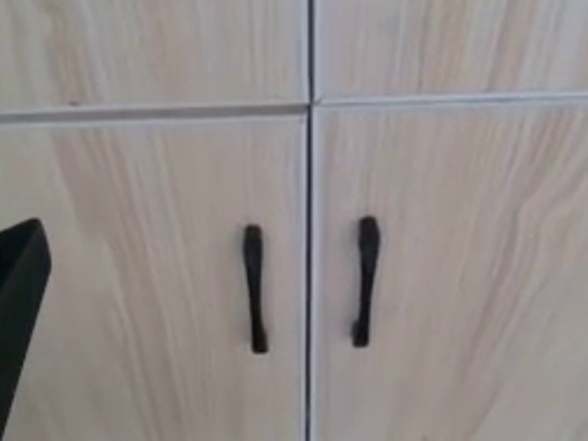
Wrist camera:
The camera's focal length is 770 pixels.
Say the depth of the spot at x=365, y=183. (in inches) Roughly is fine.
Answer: 18 inches
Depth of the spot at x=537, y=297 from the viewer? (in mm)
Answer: 565 millimeters
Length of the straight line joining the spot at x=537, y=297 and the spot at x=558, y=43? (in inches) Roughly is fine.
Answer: 9 inches
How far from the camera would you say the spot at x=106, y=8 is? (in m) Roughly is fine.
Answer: 0.36 meters
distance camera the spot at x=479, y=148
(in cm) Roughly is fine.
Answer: 44 centimeters
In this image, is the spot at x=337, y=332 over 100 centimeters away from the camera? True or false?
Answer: false
